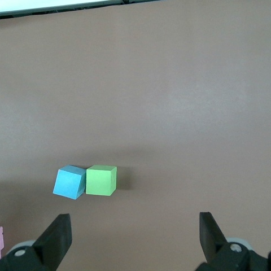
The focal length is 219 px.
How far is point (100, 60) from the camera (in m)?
0.565
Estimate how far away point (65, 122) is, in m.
0.576
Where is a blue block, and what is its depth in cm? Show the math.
Position in the image: (70, 182)
Edge pixels: (67, 197), (74, 166)
Size in the image = √((74 − 67)² + (197 − 166)²) = 32 px
True size ≈ 8.1 cm
Distance from the camera = focal length × true size / size in the image = 219 × 8.1 / 32 = 55.4 cm
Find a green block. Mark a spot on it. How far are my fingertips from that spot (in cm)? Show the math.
Where the fingertips would meet: at (135, 216), depth ≈ 16.4 cm
Green block: at (101, 180), depth ≈ 51.5 cm
Forward = object depth − fingertip depth = 51.5 − 16.4 = 35.1 cm
Right of the fingertips ≈ -10.3 cm
Down from the fingertips ≈ 4.5 cm
Total distance = √(forward² + right² + down²) = √(35.1² + (-10.3)² + 4.5²) = 36.9 cm
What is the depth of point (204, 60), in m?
0.553
